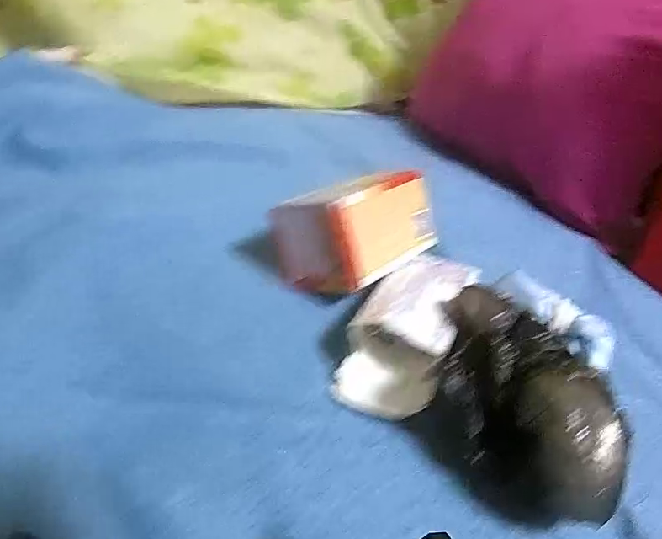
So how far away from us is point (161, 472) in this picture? approximately 173 millimetres
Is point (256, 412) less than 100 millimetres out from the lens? nope
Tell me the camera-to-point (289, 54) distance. approximately 765 millimetres
